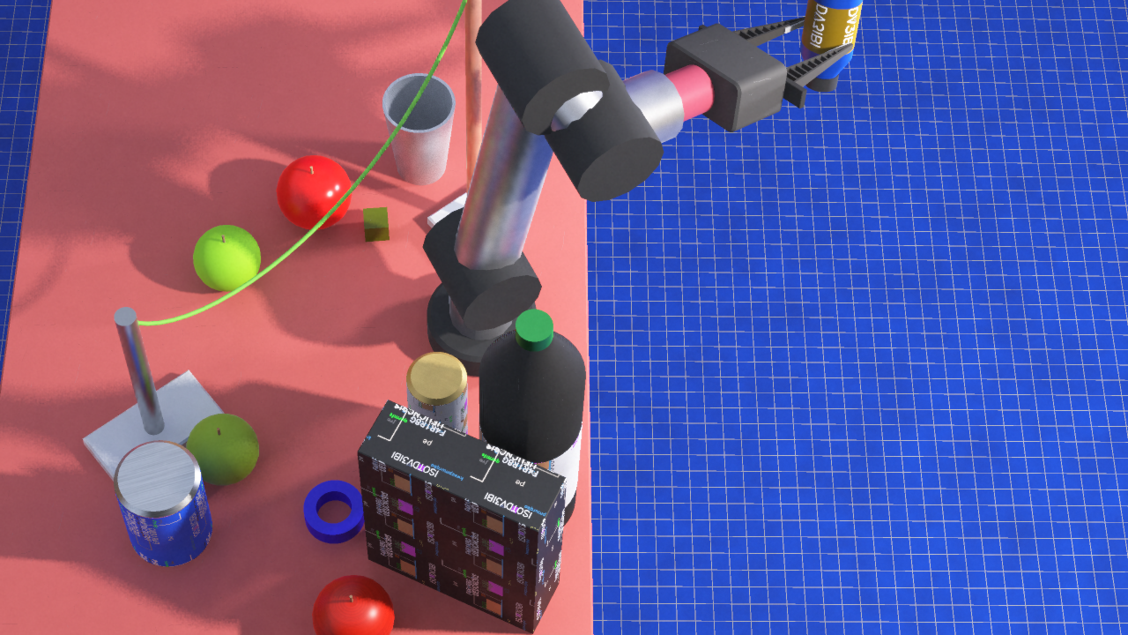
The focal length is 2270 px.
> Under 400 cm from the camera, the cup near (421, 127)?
yes
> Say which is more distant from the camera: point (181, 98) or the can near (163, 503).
I think point (181, 98).
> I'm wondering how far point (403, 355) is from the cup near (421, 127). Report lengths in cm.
approx 24 cm
